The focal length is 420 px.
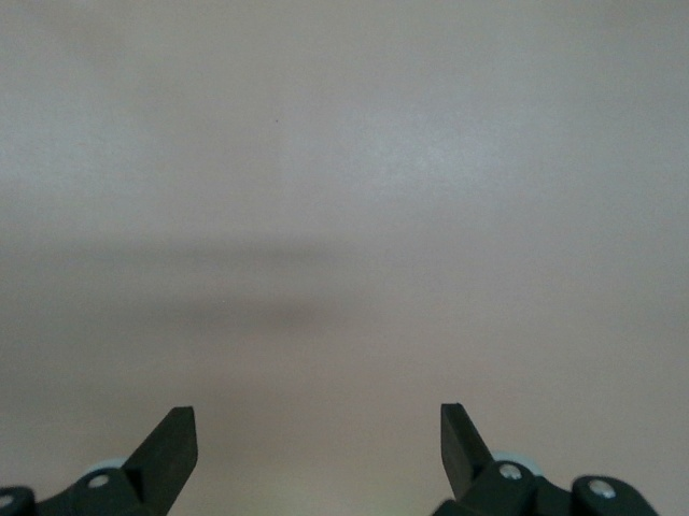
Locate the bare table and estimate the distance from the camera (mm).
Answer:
(346, 161), 601 mm

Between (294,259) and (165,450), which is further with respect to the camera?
(294,259)

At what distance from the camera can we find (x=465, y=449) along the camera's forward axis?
119 mm

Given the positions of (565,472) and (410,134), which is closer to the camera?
(410,134)

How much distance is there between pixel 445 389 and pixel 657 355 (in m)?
0.328

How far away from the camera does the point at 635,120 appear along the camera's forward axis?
1.903 feet

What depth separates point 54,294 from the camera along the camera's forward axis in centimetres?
63.6

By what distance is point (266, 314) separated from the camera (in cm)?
63.9

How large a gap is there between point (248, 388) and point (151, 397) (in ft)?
0.518

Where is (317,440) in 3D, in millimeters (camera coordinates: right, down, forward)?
(-49, 292, 670)

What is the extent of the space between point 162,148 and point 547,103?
1.814 ft

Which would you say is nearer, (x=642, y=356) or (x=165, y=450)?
(x=165, y=450)

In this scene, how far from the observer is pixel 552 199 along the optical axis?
0.600m

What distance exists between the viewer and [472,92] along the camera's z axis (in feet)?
1.902

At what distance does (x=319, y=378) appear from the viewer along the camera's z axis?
654 mm

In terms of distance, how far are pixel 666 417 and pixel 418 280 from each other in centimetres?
45.3

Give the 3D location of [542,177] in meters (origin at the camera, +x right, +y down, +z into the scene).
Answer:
(0.280, -0.118, 0.596)

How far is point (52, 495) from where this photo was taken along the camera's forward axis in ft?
2.268
